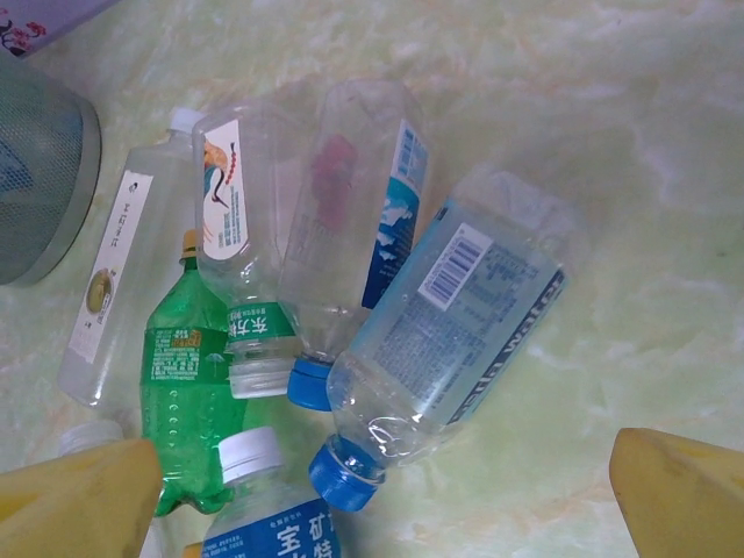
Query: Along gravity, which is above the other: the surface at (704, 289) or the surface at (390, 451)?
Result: surface at (390, 451)
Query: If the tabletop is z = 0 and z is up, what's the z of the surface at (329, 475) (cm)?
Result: 4.1
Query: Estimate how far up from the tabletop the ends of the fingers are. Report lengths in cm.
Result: 13.5
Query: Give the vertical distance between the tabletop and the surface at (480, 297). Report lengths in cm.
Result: 5.6
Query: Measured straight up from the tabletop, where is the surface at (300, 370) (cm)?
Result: 4.1
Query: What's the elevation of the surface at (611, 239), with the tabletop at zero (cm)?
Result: 0.0
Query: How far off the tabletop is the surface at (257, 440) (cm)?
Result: 3.9
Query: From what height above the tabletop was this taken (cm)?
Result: 22.3
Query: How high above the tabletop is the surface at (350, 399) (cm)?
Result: 5.5
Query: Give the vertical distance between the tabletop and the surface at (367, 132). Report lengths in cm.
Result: 5.1
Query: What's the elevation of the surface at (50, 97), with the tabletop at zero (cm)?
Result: 4.4
